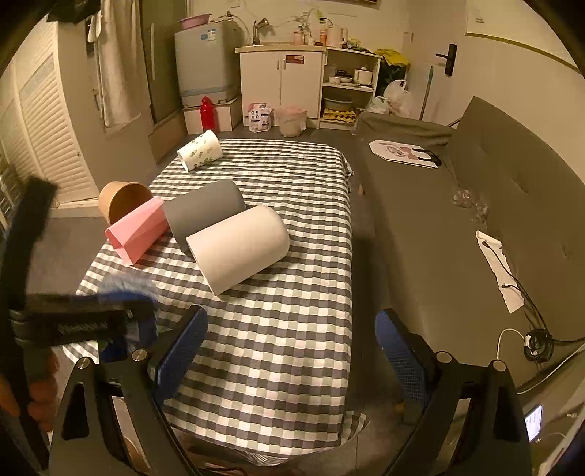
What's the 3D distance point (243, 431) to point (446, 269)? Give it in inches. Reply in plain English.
approx 24.1 in

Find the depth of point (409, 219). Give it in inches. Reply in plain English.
Depth: 25.4 in.

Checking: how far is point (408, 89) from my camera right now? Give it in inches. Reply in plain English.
Looks like 58.2 in.

